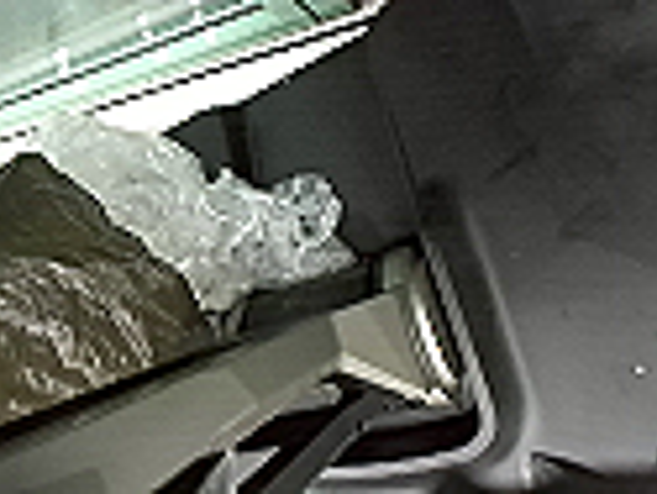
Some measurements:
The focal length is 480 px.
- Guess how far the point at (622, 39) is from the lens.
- around 0.36 m
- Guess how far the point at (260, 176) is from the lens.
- around 0.54 m
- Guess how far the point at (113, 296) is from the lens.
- around 0.32 m
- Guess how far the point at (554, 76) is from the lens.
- around 0.38 m
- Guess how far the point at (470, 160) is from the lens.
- around 0.41 m
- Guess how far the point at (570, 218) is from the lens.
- around 0.38 m
